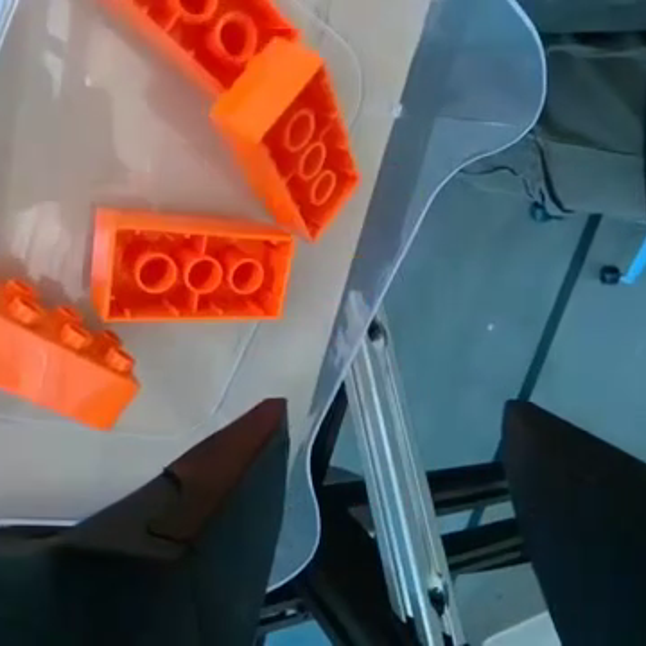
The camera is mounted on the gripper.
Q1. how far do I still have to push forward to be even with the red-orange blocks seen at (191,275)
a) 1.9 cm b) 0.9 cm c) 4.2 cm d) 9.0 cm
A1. d

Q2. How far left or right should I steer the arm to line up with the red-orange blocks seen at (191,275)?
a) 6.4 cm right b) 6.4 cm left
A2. b

